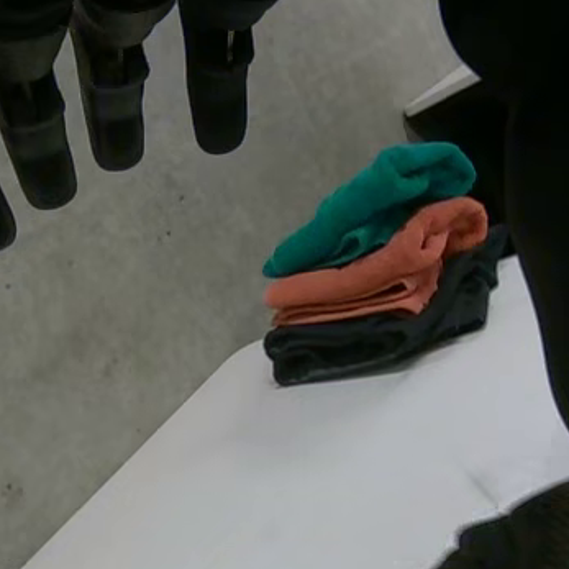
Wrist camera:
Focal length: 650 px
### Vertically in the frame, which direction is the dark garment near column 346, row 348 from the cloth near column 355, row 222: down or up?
Down

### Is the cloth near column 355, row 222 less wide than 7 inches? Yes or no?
Yes

